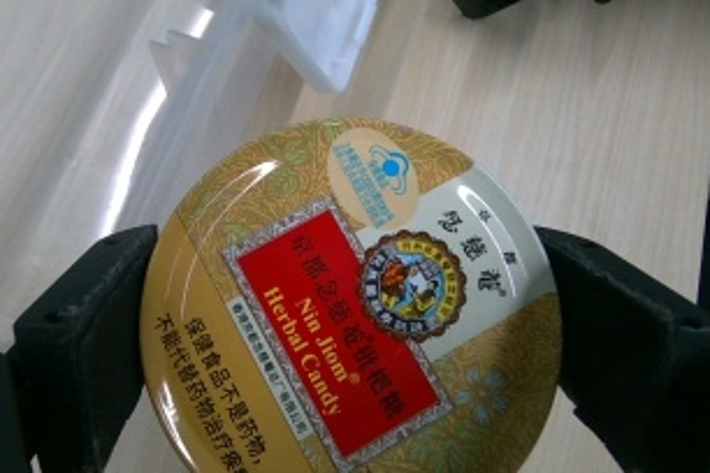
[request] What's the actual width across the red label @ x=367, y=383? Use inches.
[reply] 0.5 in
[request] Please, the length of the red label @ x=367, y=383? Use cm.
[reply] 3.4 cm
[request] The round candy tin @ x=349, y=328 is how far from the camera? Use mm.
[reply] 79 mm
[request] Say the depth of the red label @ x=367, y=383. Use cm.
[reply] 7.8 cm
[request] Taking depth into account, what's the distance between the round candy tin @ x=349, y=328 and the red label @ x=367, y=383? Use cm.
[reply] 0.9 cm
